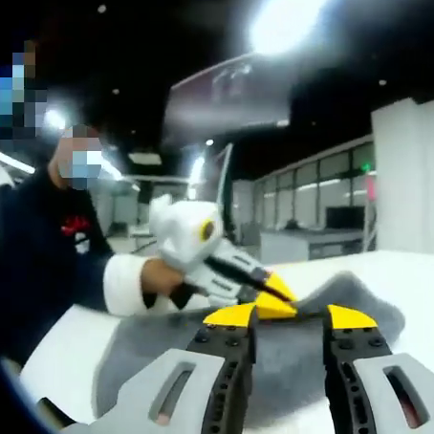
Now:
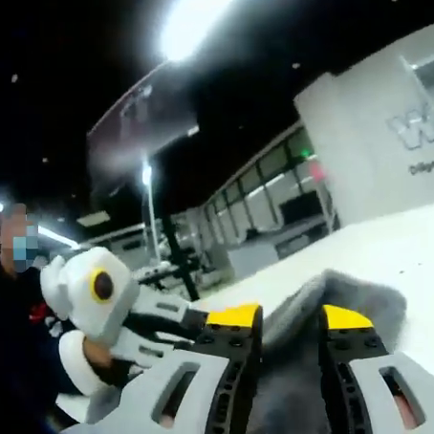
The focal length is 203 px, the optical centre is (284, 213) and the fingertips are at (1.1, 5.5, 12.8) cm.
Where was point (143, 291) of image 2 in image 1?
[224, 243]
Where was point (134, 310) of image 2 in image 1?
[213, 255]
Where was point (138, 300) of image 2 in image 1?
[218, 248]
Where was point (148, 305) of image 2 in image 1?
[226, 254]
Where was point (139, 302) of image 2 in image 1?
[218, 250]
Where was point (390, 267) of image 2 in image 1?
[406, 297]
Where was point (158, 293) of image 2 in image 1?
[234, 248]
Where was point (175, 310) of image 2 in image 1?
[247, 264]
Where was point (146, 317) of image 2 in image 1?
[223, 262]
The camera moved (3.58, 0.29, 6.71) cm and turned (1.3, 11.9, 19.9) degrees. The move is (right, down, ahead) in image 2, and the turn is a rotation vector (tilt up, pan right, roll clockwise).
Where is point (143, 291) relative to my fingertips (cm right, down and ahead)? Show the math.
Match in image 1: (224, 243)
Lens distortion: too large to triangulate
Estimated depth ≈ 15.7 cm
Right of the camera ≈ -14.2 cm
Down from the camera ≈ 7.8 cm
Offset = (right, down, depth) - fingertips = (-14.2, 7.8, 15.7) - (1.1, 5.5, 12.8) = (-15.3, 2.3, 2.9) cm
Between the fingers? no
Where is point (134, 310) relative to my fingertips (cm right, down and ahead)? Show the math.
Match in image 1: (213, 255)
Lens distortion: too large to triangulate
Estimated depth ≈ 13.3 cm
Right of the camera ≈ -14.0 cm
Down from the camera ≈ 9.0 cm
Offset = (right, down, depth) - fingertips = (-14.0, 9.0, 13.3) - (1.1, 5.5, 12.8) = (-15.1, 3.5, 0.5) cm
Between the fingers? no
